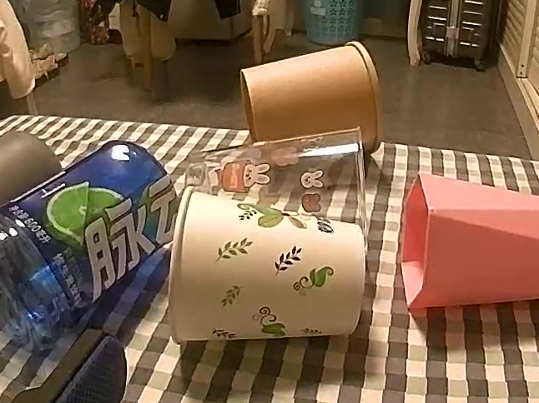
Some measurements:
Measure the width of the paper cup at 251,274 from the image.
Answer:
5.7 centimeters.
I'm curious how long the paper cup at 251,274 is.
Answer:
8.1 centimeters.
